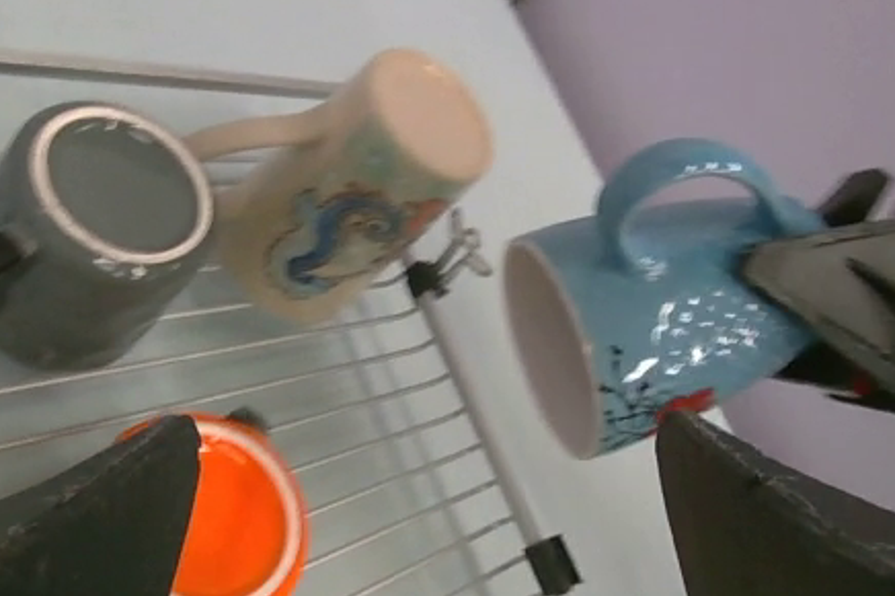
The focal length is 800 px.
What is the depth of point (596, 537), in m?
0.598
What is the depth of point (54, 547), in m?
0.094
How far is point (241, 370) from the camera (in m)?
0.462
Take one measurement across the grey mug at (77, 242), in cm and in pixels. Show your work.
Actual size: about 11.4 cm
Edge pixels: (3, 350), (159, 125)
Size in pixels = sqrt((159 - 3)^2 + (350 - 125)^2) = 274 px
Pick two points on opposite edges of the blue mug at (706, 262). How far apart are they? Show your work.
Actual size: about 10.9 cm
Edge pixels: (521, 359), (807, 210)
Size in pixels = sqrt((807 - 521)^2 + (359 - 210)^2) = 322 px
